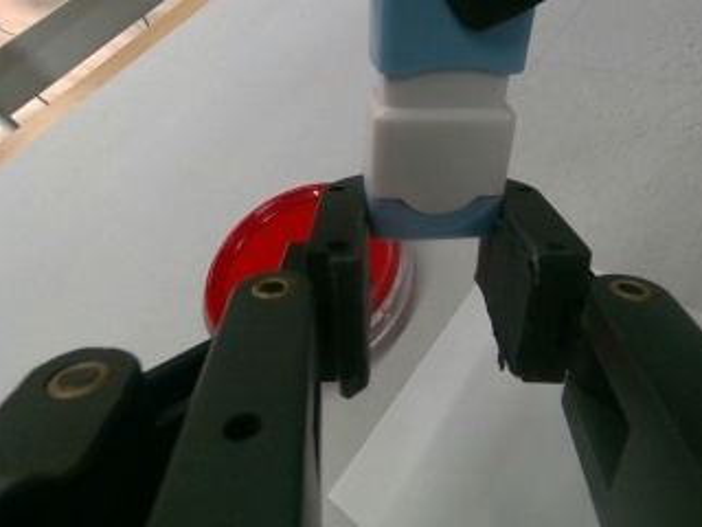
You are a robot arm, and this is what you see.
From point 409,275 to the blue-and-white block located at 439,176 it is 78 mm.
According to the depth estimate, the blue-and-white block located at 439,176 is 95 mm from the camera.
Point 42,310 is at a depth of 235 mm.
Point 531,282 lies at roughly 79 mm from the camera.
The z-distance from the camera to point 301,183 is 225 mm.
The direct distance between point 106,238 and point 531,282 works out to 232 mm.
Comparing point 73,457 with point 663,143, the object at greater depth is point 663,143.
